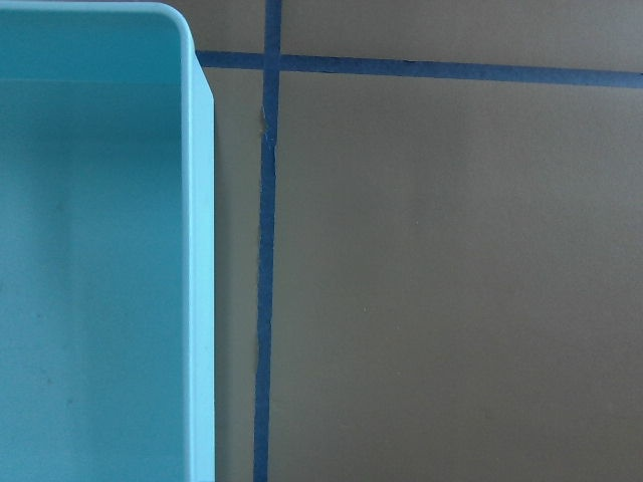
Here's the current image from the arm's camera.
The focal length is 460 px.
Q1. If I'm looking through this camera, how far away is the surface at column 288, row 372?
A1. 32.0 centimeters

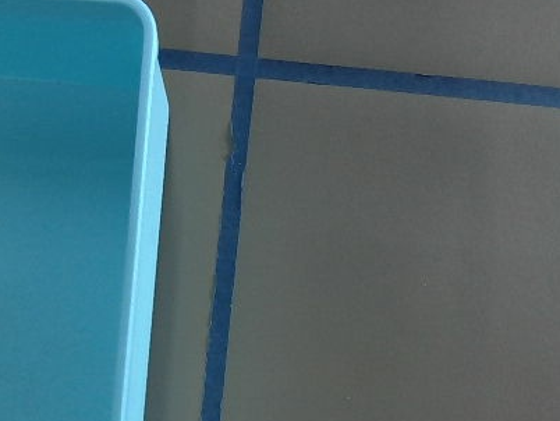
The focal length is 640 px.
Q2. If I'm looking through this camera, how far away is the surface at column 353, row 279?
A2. 32.6 centimeters

